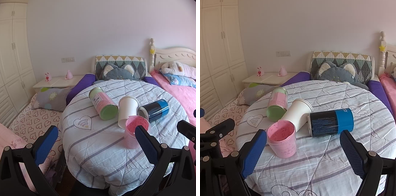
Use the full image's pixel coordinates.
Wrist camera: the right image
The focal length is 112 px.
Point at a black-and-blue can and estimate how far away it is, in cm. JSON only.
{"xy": [332, 121], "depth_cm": 25.5}
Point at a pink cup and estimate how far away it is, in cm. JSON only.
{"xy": [283, 141], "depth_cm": 20.2}
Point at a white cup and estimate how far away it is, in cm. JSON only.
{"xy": [296, 115], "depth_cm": 28.8}
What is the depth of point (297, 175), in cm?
19.4
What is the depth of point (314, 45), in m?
1.257
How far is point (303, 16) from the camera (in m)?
1.102
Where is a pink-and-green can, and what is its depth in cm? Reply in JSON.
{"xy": [277, 103], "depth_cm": 32.7}
